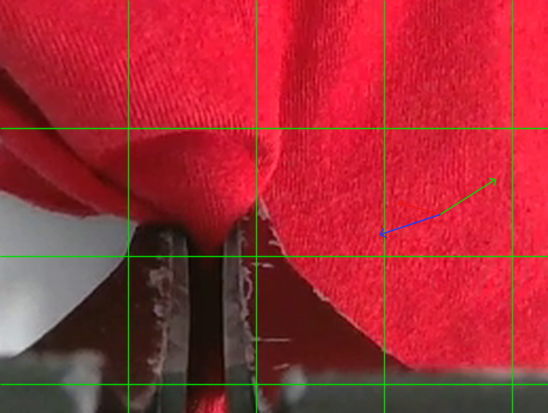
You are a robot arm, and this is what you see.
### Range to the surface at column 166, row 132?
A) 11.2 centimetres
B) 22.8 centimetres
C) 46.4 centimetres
A)

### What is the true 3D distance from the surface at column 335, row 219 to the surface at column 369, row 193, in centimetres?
1.0 centimetres

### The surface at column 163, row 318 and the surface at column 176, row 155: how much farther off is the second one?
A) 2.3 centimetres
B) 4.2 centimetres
A)

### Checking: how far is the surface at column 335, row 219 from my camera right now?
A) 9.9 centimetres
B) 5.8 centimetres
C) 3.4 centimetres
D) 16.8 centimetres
D)

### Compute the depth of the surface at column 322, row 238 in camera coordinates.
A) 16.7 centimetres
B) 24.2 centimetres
A)

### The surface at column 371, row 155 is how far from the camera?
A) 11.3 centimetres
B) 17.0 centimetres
B)

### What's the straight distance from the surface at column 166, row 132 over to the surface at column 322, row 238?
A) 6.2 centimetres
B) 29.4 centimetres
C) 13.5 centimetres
A)

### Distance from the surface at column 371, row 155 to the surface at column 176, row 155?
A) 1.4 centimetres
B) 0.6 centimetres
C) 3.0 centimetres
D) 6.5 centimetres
D)

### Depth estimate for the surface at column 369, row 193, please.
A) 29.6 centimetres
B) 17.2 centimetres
B)

